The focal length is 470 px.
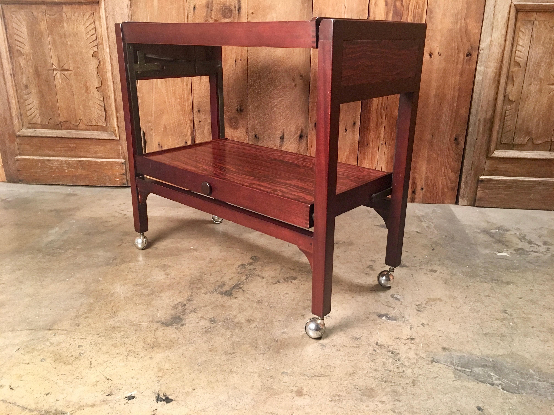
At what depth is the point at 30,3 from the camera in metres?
2.46

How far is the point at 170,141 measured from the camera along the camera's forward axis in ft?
8.61

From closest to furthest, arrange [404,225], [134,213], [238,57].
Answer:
[404,225]
[134,213]
[238,57]

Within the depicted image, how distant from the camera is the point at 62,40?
2.52 meters

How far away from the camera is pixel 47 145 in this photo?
8.86 feet

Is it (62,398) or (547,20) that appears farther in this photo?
(547,20)

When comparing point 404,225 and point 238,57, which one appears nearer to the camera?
point 404,225

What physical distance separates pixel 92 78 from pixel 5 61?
1.58 feet

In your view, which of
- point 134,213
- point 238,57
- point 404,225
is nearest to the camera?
point 404,225

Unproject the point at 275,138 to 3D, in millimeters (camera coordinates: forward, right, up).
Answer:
(2508, -6, 371)

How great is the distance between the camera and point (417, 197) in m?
2.51

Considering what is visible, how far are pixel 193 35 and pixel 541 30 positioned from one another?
65.5 inches

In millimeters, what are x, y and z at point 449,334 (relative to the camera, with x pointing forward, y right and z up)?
(1427, 523, -387)

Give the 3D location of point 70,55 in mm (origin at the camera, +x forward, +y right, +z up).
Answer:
(2541, -1118, 821)

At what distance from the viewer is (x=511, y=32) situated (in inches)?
85.7

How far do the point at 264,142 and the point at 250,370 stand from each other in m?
1.49

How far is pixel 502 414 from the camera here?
112 centimetres

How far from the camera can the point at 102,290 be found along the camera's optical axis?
5.45 feet

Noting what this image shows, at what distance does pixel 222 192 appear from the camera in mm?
1553

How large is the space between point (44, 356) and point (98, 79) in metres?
1.71

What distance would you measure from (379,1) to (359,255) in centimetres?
121

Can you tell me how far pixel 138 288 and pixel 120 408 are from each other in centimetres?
58
